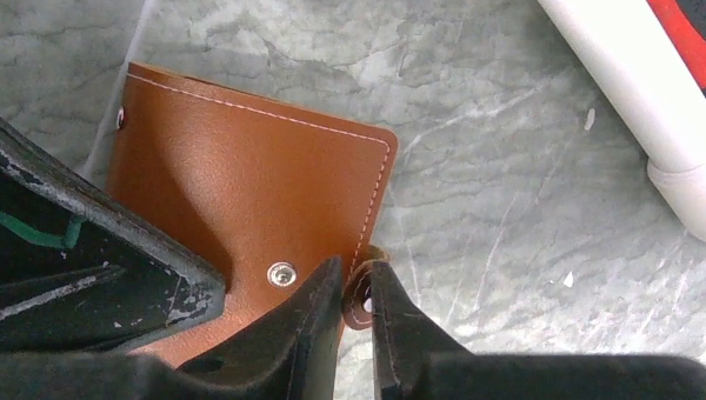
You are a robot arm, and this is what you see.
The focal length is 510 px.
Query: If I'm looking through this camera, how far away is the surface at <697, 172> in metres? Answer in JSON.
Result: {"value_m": 0.177}
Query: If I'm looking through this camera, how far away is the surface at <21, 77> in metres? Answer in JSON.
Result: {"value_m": 0.147}
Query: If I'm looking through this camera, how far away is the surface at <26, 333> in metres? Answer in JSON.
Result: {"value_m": 0.113}
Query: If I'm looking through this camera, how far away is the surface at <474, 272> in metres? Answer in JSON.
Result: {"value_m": 0.199}
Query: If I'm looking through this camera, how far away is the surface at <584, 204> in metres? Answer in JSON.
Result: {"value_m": 0.202}
